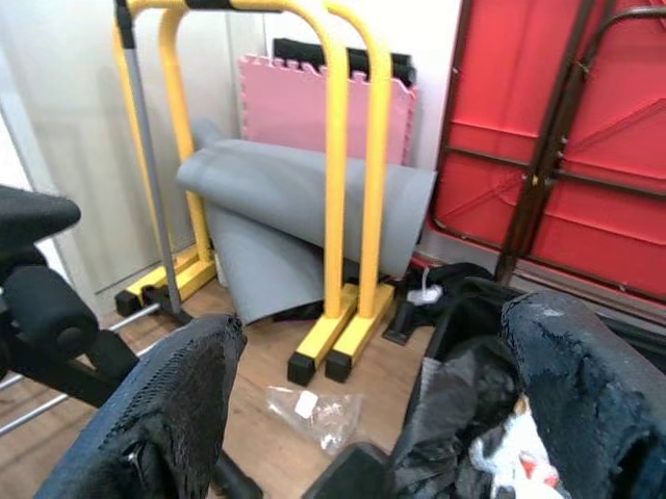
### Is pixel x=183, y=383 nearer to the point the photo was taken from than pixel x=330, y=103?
Yes

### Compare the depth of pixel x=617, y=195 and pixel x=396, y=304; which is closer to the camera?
Pixel x=617, y=195

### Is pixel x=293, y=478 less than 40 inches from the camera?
Yes

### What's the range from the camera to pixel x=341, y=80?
About 29.7 inches

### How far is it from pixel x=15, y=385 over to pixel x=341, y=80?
About 37.2 inches

